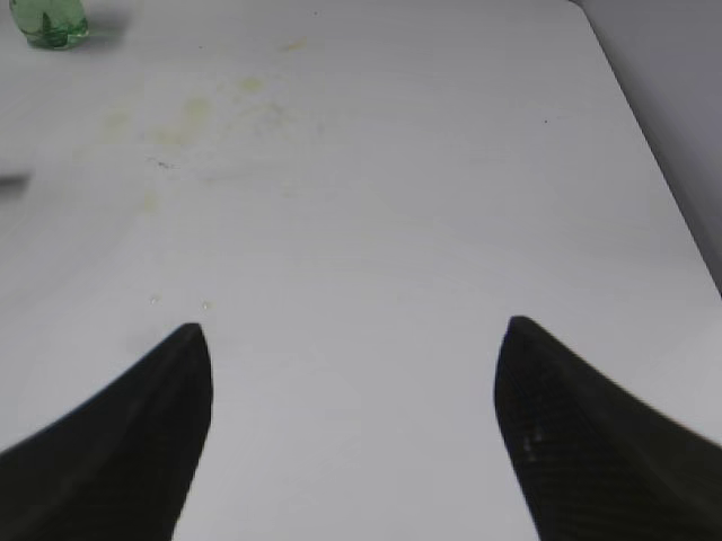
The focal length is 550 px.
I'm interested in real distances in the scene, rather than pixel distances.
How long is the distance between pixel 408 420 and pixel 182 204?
0.227 m

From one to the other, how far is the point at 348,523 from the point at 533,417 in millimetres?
216

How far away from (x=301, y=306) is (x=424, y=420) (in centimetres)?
10.7

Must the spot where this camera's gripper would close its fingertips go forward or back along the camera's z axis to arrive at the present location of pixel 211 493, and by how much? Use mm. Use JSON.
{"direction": "forward", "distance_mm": 170}

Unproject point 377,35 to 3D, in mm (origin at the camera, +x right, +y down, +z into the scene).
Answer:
(14, -217, 561)

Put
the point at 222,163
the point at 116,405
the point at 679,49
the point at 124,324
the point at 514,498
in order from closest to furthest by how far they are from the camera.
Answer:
the point at 116,405 < the point at 514,498 < the point at 124,324 < the point at 222,163 < the point at 679,49

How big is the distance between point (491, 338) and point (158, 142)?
0.987ft

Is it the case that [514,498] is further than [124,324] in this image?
No

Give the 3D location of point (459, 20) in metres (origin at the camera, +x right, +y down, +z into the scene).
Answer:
(0.101, -0.241, 0.585)

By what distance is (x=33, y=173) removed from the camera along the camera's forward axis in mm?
421

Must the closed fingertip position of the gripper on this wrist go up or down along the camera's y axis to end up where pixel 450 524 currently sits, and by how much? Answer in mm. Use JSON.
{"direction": "down", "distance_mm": 116}

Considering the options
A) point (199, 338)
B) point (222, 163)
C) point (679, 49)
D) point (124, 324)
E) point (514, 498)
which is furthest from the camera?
point (679, 49)

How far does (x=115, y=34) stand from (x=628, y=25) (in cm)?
49.9

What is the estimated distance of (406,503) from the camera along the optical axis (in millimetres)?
292

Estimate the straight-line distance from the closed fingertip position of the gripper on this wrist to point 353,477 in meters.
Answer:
0.203

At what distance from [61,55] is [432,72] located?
1.126ft

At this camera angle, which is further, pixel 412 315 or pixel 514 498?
pixel 412 315

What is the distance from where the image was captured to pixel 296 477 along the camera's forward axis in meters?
0.298

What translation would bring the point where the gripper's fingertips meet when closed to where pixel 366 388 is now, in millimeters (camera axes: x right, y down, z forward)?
(3, 57, 209)

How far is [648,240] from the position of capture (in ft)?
1.352

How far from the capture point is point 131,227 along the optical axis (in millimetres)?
395

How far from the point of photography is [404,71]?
526 mm

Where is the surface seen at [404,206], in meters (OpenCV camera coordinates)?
(0.031, -0.033, 0.421)

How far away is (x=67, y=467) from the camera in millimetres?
70

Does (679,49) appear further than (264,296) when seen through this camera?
Yes

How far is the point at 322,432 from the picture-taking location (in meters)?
0.313

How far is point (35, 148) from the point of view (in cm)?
43.7
